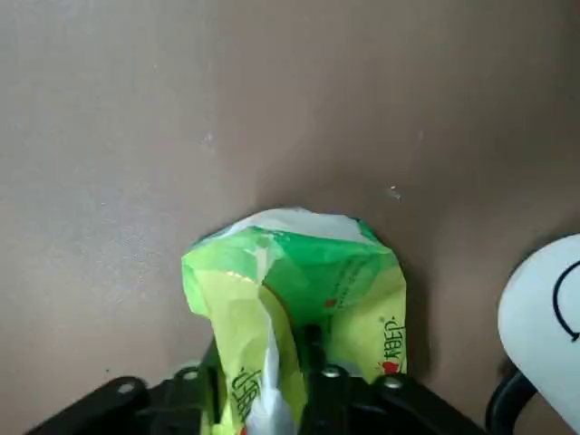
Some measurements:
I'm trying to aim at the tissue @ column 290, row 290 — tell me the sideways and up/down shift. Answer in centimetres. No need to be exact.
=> right: 1 cm, up: 3 cm
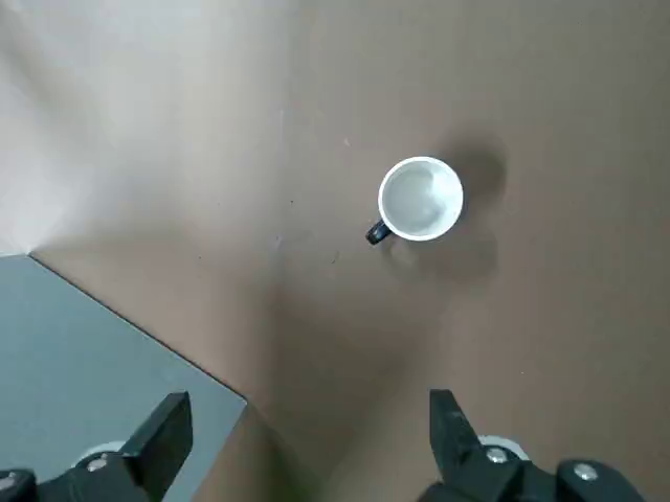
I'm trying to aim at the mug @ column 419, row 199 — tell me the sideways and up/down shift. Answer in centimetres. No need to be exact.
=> right: 12 cm, up: 8 cm
